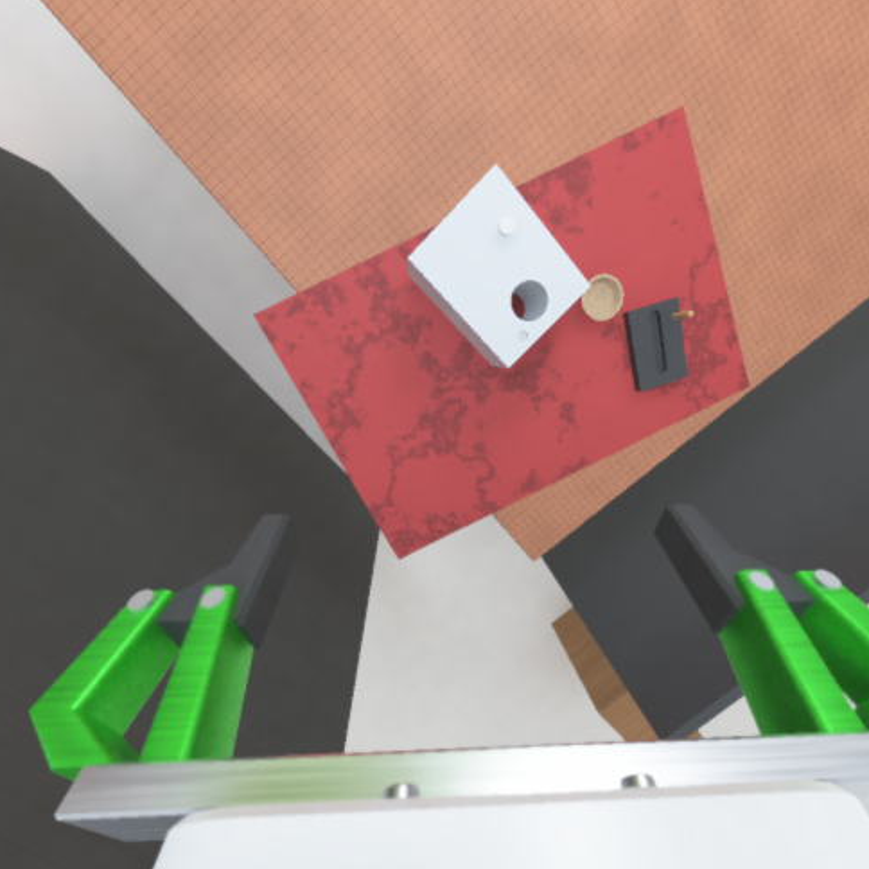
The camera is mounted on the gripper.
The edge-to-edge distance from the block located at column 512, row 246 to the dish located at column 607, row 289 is 2 cm.
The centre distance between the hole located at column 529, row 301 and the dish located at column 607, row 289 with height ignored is 11 cm.
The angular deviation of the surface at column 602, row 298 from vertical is 89 deg.
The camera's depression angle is 77 deg.
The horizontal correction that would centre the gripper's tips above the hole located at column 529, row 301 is 14 cm.
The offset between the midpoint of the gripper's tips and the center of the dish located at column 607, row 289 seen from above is 23 cm.
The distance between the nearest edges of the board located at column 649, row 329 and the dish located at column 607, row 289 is 1 cm.
